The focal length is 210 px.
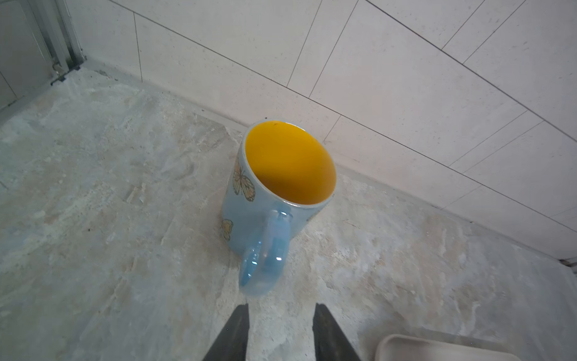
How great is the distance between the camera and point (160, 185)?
0.233 m

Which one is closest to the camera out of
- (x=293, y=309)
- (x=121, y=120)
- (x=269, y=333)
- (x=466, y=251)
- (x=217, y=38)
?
(x=269, y=333)

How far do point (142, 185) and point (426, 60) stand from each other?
1.243 feet

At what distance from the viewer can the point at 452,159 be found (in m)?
0.398

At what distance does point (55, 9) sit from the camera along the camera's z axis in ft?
0.872

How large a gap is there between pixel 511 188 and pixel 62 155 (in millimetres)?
719

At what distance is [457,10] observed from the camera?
0.836 ft

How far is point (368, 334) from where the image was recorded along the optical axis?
233mm

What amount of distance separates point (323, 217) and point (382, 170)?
0.199 meters

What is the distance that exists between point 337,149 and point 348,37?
0.559ft

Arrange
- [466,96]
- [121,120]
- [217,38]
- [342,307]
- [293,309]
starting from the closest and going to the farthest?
[293,309] → [342,307] → [121,120] → [217,38] → [466,96]

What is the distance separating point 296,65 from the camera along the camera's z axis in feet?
0.998

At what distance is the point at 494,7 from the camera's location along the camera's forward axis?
0.824ft

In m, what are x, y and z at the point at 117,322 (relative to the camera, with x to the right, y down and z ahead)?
(-0.137, 0.106, 0.155)

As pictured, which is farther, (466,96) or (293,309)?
(466,96)

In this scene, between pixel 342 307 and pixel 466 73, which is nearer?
pixel 342 307

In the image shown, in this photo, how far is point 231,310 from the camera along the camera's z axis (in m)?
0.192

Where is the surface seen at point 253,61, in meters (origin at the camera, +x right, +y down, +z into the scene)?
(-0.050, -0.155, 0.304)

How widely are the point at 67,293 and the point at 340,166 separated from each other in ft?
1.262

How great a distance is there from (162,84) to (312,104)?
239 mm

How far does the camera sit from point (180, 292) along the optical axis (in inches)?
7.23

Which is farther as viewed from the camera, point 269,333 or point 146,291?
point 269,333

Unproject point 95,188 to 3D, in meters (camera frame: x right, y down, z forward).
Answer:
(-0.194, 0.007, 0.204)
